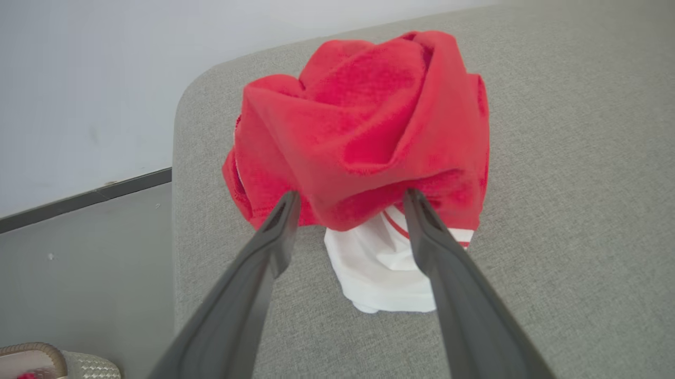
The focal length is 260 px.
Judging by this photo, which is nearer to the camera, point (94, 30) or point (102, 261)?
point (94, 30)

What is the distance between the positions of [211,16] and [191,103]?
0.659 feet

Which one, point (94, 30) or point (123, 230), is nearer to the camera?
point (94, 30)

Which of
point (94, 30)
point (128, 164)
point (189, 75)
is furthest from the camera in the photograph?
point (128, 164)

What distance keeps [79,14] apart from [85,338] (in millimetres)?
544

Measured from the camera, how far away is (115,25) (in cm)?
35.8

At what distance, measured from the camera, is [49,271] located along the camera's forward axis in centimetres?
49.5

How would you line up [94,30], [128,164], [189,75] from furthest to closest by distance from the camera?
[128,164], [189,75], [94,30]

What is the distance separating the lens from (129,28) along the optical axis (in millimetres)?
367

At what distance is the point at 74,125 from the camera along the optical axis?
0.489 meters

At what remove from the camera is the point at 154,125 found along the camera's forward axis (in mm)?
539

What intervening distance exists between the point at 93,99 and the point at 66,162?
0.760ft

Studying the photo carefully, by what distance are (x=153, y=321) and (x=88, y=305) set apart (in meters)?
0.139

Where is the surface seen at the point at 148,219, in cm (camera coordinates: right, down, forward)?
(-39.4, 6.7, 54.0)

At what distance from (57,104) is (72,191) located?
0.949 feet

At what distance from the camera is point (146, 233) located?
0.525 meters

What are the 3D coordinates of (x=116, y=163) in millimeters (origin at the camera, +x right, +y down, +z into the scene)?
(-525, -56, 610)

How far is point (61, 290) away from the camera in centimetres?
48.4

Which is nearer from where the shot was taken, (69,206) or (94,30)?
(94,30)

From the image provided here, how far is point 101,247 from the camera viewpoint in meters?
0.515

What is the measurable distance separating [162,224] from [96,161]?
9.59 inches

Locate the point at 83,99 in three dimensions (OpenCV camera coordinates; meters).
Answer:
(-0.453, -0.158, 0.447)

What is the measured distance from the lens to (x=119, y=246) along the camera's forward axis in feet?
1.688
